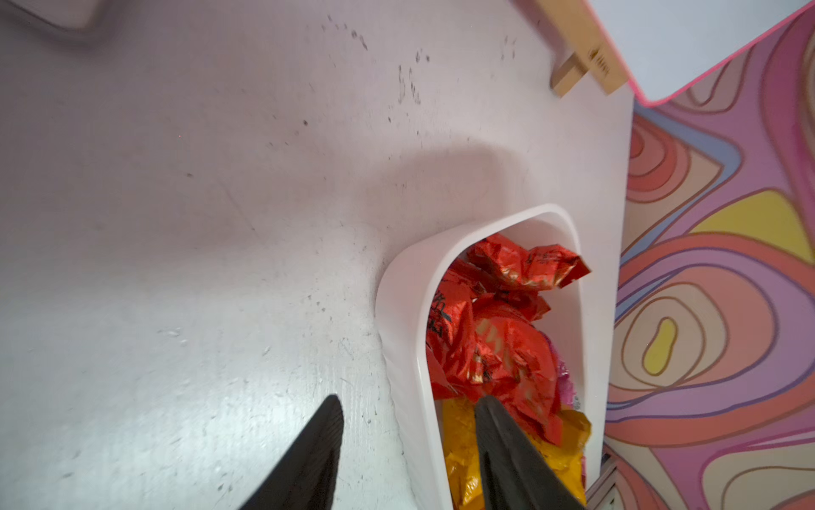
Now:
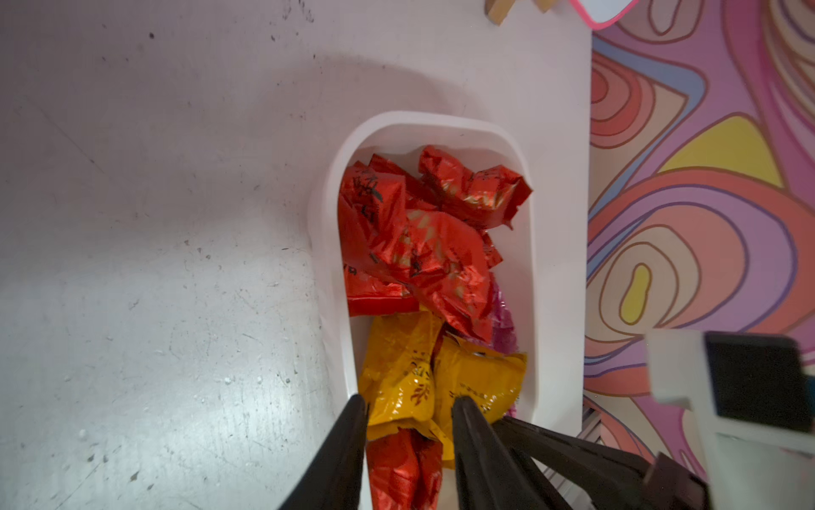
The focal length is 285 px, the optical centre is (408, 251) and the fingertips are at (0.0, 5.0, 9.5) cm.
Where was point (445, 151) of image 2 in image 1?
[504, 236]
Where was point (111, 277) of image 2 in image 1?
[253, 328]
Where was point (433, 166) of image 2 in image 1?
[492, 252]
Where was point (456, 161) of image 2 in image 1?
[515, 245]
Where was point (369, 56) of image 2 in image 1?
[458, 130]
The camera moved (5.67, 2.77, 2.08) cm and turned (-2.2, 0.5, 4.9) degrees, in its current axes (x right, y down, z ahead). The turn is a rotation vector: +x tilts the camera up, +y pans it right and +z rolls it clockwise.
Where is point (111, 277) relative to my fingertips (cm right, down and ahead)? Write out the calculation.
Match in image 1: (253, 328)
Lens distortion: small
Corrected for the turn = (253, 328) rotated by (2.2, -0.5, -4.9) degrees = (258, 330)
Disparity in x = 258 − 111 = 147 px
Pixels from centre = 258 − 408 = -150 px
Depth = (focal length × move right − pixels from centre × move ahead) / disparity = (285 × 5.67 − (-150) × 2.08) / 147 = (1615.95 − (-312)) / 147 = 1927.95 / 147 = 13.1 cm
Right of the camera = (x − centre x) × depth / focal length = (111 − 408) × 13.1 / 285 = -13.7 cm
Down from the camera = (y − centre y) × depth / focal length = (277 − 251) × 13.1 / 285 = 1.2 cm
From the fingertips = (right, down, depth) − fingertips = (-13.7, 1.2, 13.1) − (0.0, 5.0, 9.5) = (-13.7, -3.8, 3.6) cm
Between the fingers? no
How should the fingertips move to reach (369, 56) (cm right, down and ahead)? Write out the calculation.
Match in image 1: (458, 130)
Lens distortion: small
Corrected for the turn = (458, 130) rotated by (2.2, -0.5, -4.9) degrees = (445, 113)
Disparity in x = 445 − 369 = 76 px
Pixels from centre = 445 − 408 = 37 px
Depth = (focal length × move right − pixels from centre × move ahead) / disparity = (285 × 5.67 − 37 × 2.08) / 76 = (1615.95 − 76.96) / 76 = 1538.99 / 76 = 20.2 cm
Right of the camera ≈ -2.7 cm
Down from the camera ≈ -12.9 cm
From the fingertips = (right, down, depth) − fingertips = (-2.7, -12.9, 20.2) − (0.0, 5.0, 9.5) = (-2.7, -17.9, 10.7) cm
Between the fingers? no
